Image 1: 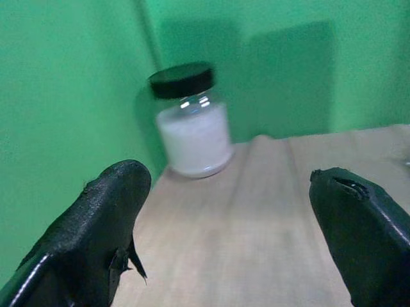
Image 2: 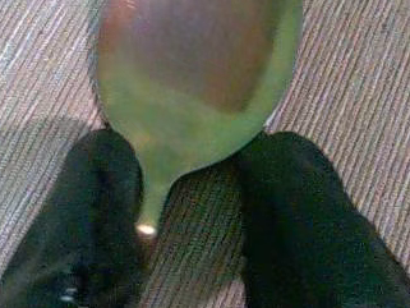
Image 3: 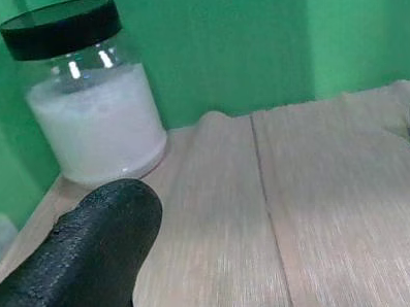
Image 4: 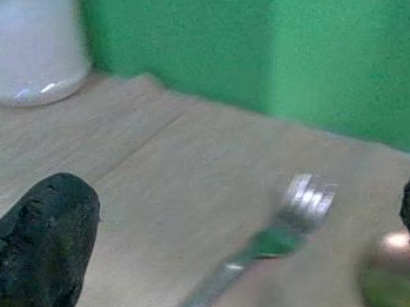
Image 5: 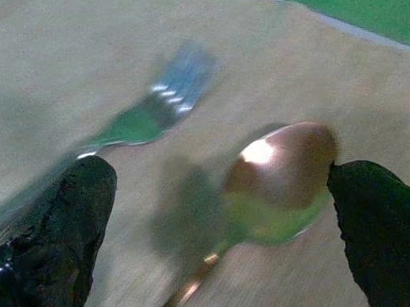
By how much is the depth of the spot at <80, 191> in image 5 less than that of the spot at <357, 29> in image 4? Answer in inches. 9.7
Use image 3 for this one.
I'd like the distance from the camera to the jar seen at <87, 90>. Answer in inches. 15.0
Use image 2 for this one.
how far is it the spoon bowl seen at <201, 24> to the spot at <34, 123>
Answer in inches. 1.5
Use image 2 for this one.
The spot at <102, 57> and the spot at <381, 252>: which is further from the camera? spot at <102, 57>
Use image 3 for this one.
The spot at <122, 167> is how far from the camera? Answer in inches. 16.1
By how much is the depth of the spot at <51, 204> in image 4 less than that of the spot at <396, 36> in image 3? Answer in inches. 13.9
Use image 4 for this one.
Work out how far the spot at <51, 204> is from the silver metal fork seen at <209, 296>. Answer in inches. 7.0
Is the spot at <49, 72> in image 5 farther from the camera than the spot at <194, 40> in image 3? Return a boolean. False
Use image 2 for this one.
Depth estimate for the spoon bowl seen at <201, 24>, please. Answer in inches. 4.0
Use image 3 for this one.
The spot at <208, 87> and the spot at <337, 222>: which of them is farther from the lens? spot at <208, 87>
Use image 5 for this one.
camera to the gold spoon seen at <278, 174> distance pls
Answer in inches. 5.2
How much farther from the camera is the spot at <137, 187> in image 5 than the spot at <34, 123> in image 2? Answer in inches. 1.7
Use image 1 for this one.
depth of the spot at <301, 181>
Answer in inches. 14.2
